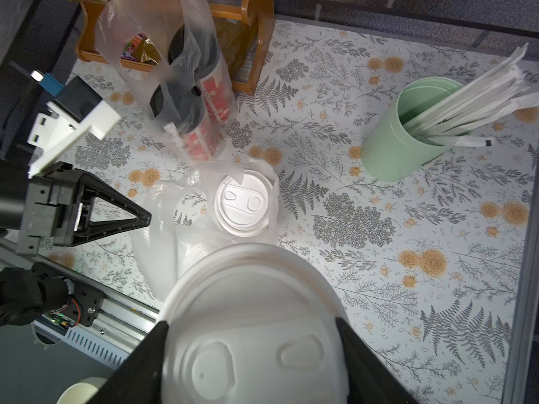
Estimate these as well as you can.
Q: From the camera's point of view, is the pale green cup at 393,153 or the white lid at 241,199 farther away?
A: pale green cup
